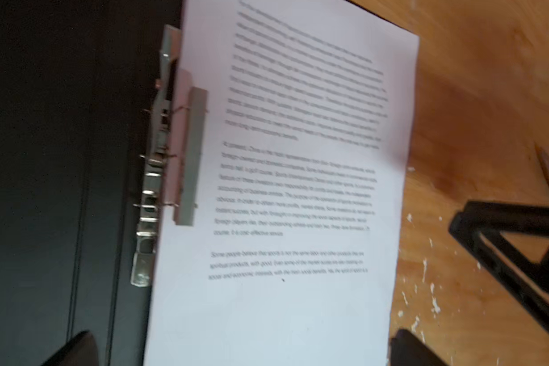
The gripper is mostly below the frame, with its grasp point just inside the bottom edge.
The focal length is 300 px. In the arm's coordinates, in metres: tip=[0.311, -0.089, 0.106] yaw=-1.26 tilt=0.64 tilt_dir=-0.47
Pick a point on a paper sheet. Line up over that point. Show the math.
Paper sheet: at (269, 321)
Going straight down, the gripper lands at: (161, 265)
Gap right in the image ~ 0.076 m
Gap up in the image ~ -0.049 m
Image right, in the arm's axes = (cos(yaw), sin(yaw)) = (cos(-1.26), sin(-1.26)) = (0.306, -0.952)
Image up, in the arm's axes = (-sin(yaw), cos(yaw)) = (0.952, 0.306)
Move = gap right * image right + gap up * image up = 0.076 * (0.306, -0.952) + (-0.049) * (0.952, 0.306) = (-0.023, -0.087) m
Goal = tip + move = (0.311, -0.089) + (-0.023, -0.087) = (0.288, -0.176) m
Length of the move = sqrt((-0.023)**2 + (-0.087)**2) = 0.090 m
Lined up before moving (within 0.02 m)? 0.090 >= 0.02, so no
